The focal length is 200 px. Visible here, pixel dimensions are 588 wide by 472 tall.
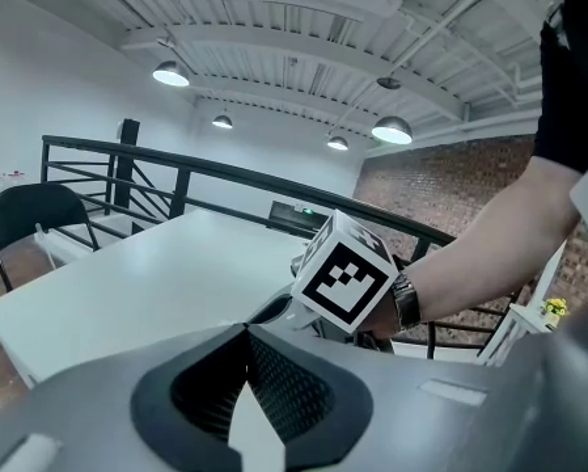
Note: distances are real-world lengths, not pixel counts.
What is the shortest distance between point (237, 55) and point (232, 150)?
2514mm

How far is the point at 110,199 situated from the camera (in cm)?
164.9

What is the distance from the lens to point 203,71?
3.138 meters

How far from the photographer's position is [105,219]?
61.78 inches

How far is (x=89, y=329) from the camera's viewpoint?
146mm

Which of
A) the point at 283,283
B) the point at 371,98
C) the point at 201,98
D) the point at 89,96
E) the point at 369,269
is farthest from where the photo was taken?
the point at 201,98

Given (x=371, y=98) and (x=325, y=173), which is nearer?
(x=371, y=98)

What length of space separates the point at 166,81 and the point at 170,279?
3.044 m

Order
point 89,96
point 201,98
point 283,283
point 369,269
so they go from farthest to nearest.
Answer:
point 201,98 > point 89,96 > point 283,283 > point 369,269

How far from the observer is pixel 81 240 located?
0.974m

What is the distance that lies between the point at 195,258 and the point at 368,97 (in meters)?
4.241

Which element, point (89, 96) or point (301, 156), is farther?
point (301, 156)

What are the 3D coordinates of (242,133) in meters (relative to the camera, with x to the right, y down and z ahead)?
(-1.265, -2.752, 4.749)

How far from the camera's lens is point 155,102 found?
9.897 ft

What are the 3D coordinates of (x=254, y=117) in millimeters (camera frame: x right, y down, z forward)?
(-928, -3164, 4693)

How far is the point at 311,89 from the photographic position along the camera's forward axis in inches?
139.57

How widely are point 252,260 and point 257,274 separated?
6.6 centimetres

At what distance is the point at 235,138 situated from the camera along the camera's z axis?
4756mm

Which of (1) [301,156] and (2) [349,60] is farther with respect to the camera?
(1) [301,156]

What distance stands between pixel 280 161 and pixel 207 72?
9.192 ft

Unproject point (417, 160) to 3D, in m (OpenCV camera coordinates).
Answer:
(2.348, -1.350, 3.440)

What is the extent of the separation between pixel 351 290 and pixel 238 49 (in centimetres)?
389.6

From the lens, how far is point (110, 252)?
28.2cm
